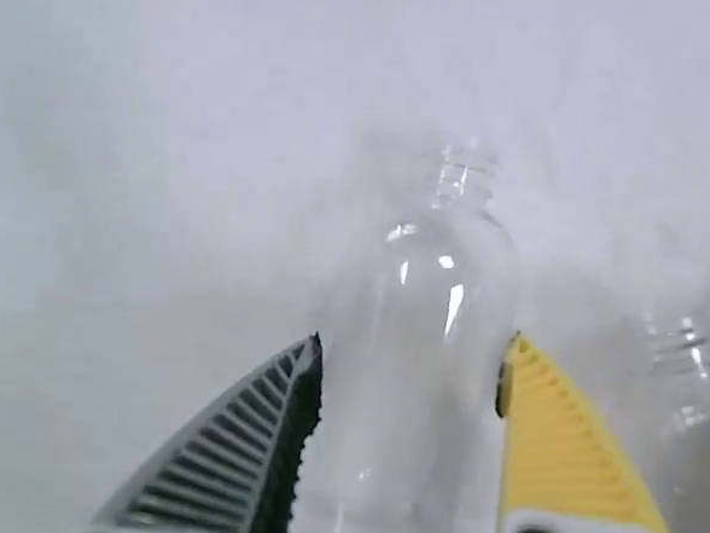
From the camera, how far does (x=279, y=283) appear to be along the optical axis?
0.138m

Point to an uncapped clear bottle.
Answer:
(424, 343)

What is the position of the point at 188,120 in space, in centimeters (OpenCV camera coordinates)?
(-4.0, -3.6, 13.4)

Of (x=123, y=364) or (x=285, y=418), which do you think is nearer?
(x=285, y=418)

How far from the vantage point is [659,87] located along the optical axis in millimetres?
122

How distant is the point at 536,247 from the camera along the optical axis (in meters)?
0.130

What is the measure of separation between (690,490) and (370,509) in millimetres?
79

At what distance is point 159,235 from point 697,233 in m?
0.127

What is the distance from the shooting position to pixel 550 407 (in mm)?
103

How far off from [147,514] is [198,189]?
7.9 centimetres

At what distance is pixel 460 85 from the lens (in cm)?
12.7

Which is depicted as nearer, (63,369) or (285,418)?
(285,418)

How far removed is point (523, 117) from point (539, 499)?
0.270 ft

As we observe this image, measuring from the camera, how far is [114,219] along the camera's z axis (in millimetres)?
138

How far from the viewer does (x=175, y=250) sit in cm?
13.8

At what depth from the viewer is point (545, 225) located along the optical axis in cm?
12.9

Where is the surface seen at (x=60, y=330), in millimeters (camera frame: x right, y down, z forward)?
(-77, 17, 144)
